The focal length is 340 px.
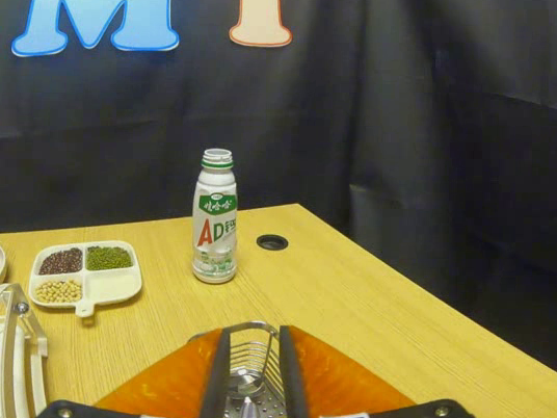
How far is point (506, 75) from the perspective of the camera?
576mm

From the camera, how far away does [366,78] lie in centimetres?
86.8

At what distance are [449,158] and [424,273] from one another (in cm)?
35.7

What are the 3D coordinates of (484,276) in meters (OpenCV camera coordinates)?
(0.515, 0.194, 0.721)

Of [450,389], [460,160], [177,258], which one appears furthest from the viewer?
[460,160]

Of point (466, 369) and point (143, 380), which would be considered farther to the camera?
point (466, 369)

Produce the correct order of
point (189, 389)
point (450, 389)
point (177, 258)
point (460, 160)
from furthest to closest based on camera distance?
point (460, 160) → point (177, 258) → point (450, 389) → point (189, 389)

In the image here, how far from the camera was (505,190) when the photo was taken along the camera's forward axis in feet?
2.106

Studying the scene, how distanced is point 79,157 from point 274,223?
445 millimetres

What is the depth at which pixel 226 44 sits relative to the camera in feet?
2.313

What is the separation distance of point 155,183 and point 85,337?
48.8 centimetres

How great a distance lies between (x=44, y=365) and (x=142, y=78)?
0.641m

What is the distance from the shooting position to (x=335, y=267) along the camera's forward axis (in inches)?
21.17

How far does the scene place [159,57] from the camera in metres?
0.640

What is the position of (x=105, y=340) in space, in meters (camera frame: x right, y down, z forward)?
(-0.194, 0.174, 0.324)

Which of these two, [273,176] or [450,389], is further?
[273,176]

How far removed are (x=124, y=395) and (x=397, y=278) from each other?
0.493 metres

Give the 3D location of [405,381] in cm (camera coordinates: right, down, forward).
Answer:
(13.6, 20.7, 29.7)

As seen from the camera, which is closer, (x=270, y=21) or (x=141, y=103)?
(x=141, y=103)

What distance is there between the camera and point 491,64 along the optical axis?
23.59 inches

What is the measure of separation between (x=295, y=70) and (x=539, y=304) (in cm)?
89.7

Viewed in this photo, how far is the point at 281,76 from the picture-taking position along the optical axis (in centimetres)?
80.5

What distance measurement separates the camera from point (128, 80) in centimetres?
62.2
